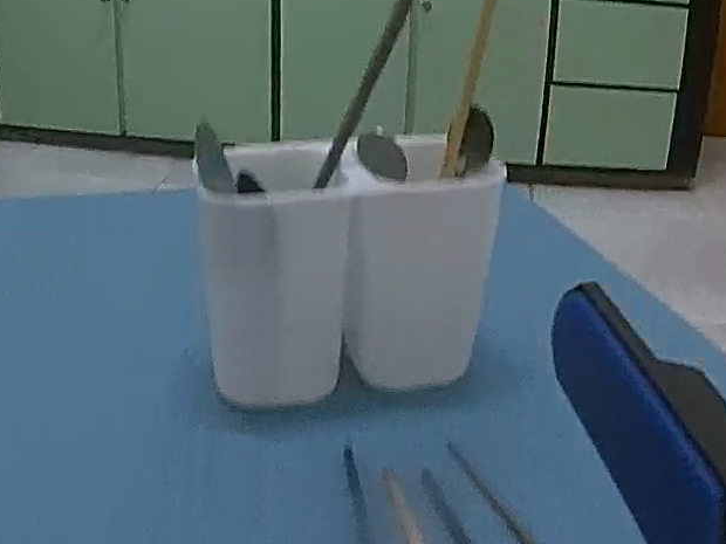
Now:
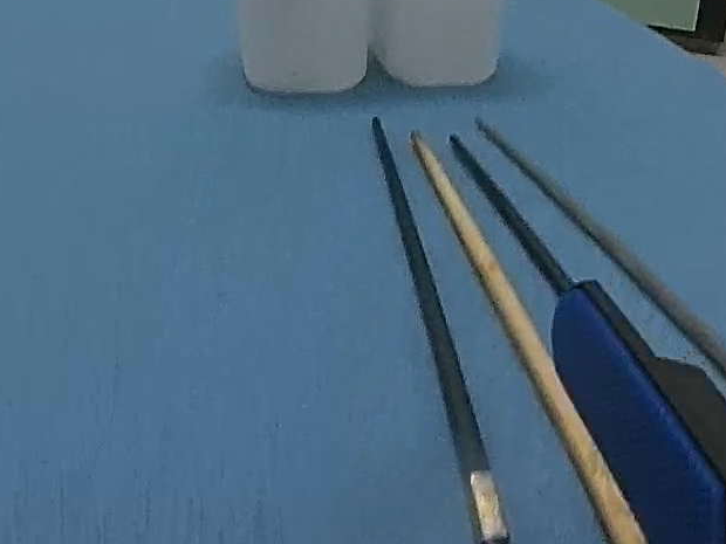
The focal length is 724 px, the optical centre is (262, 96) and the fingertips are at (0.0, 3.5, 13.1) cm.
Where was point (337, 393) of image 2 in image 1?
out of view
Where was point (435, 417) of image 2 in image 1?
out of view
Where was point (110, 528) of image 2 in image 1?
out of view
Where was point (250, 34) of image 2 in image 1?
[223, 357]
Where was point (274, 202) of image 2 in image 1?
out of view
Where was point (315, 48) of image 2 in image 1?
[288, 368]
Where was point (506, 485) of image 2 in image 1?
out of view
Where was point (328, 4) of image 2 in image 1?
[301, 328]
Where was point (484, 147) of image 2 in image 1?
[454, 480]
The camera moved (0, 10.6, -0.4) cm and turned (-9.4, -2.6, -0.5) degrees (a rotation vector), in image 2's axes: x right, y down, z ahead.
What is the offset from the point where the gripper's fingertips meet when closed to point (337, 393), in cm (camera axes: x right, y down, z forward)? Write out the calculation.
In image 1: out of view, so can't triangulate
Depth by eye ≈ 19.8 cm
Right of the camera ≈ 2.2 cm
Down from the camera ≈ 8.7 cm
From the fingertips = (right, down, depth) - fingertips = (2.2, 8.7, 19.8) - (0.0, 3.5, 13.1) = (2.2, 5.2, 6.7) cm
If I closed now, would that point be between the fingertips? no
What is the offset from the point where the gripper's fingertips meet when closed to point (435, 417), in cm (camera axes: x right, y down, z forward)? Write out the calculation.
In image 1: out of view, so can't triangulate
Depth by eye ≈ 18.7 cm
Right of the camera ≈ 4.9 cm
Down from the camera ≈ 9.1 cm
From the fingertips = (right, down, depth) - fingertips = (4.9, 9.1, 18.7) - (0.0, 3.5, 13.1) = (4.9, 5.6, 5.6) cm
If I closed now, would that point be between the fingertips? no
